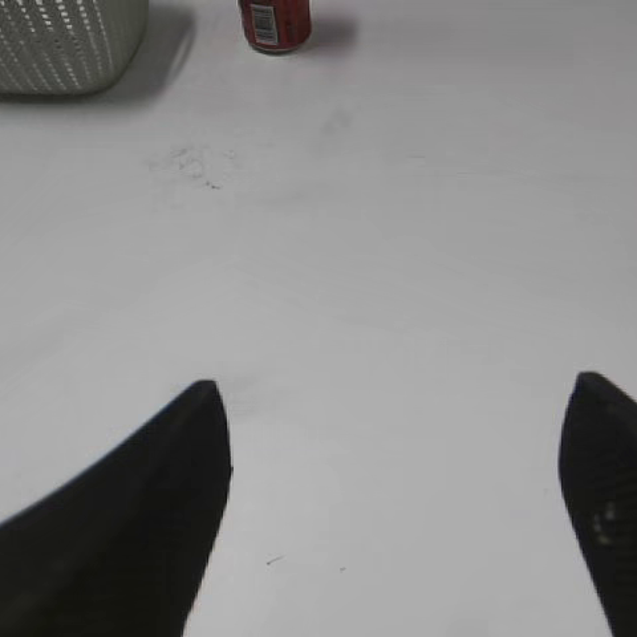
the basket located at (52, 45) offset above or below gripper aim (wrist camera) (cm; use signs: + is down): -4
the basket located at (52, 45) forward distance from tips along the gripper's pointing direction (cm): 38
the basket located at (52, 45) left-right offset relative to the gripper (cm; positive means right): -23
